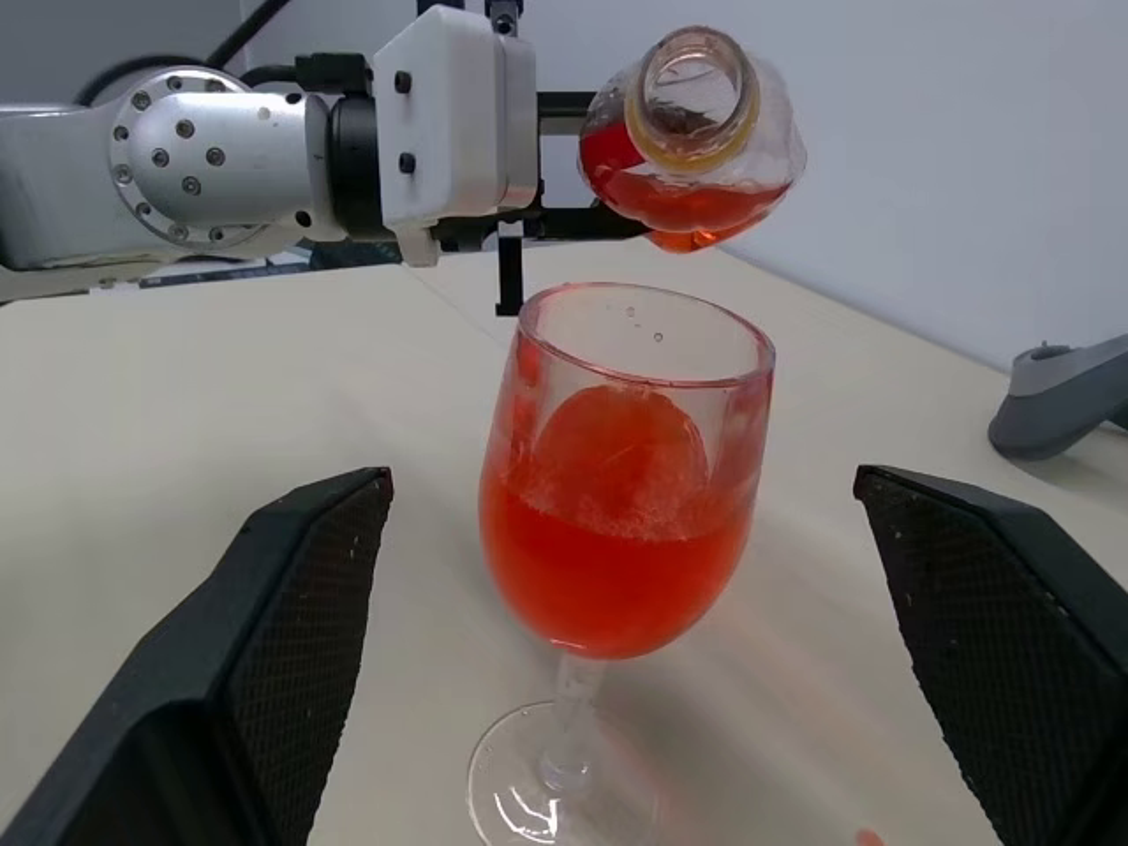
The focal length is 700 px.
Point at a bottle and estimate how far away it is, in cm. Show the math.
Position in the image: (691, 145)
Endpoints: (617, 74), (772, 207)
Size in the image = √((772 − 617)² + (207 − 74)²) = 204 px
Actual size ≈ 5.8 cm
Distance from the camera = focal length × actual size / size in the image = 700 × 5.8 / 204 = 19.9 cm
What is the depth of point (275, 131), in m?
0.217
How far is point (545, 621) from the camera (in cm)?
17.9
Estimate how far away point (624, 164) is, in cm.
19.6
